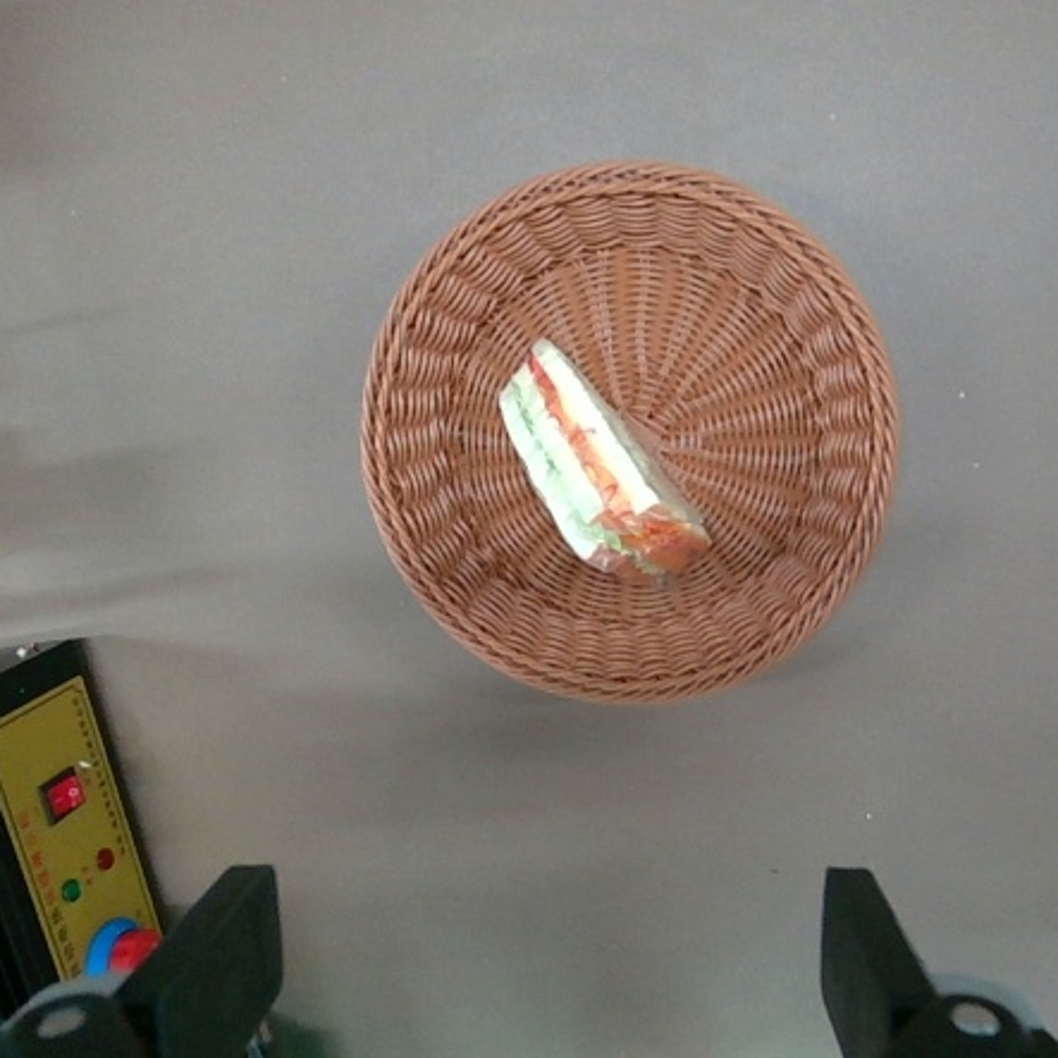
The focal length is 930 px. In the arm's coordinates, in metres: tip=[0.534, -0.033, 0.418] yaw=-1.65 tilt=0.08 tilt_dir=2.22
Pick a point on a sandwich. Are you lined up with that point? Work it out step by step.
Sandwich: pixel (598, 457)
Going straight down, the gripper lands at: (633, 561)
Error right in the picture ≈ -0.018 m
Error up in the picture ≈ 0.050 m
Picture right, in the arm's axes = (cos(yaw), sin(yaw)) = (cos(-1.65), sin(-1.65)) = (-0.079, -0.997)
Picture up, in the arm's axes = (-sin(yaw), cos(yaw)) = (0.997, -0.079)
Move = error right × picture right + error up × picture up = -0.018 × (-0.079, -0.997) + 0.050 × (0.997, -0.079) = (0.051, 0.014) m
Target = tip + move = (0.534, -0.033) + (0.051, 0.014) = (0.585, -0.019) m
Distance to move = √(0.051² + 0.014²) = 0.053 m
Lined up (within 0.02 m)? 0.053 ≥ 0.02, so no
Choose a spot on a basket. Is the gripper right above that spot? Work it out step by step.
Basket: pixel (457, 576)
Going straight down, the gripper lands at: (633, 561)
Error right in the picture ≈ -0.108 m
Error up in the picture ≈ -0.026 m
Picture right, in the arm's axes = (cos(yaw), sin(yaw)) = (cos(-1.65), sin(-1.65)) = (-0.079, -0.997)
Picture up, in the arm's axes = (-sin(yaw), cos(yaw)) = (0.997, -0.079)
Move = error right × picture right + error up × picture up = -0.108 × (-0.079, -0.997) + (-0.026) × (0.997, -0.079) = (-0.017, 0.110) m
Target = tip + move = (0.534, -0.033) + (-0.017, 0.110) = (0.517, 0.077) m
Distance to move = √((-0.017)² + 0.110²) = 0.111 m
Lined up (within 0.02 m)? 0.111 ≥ 0.02, so no
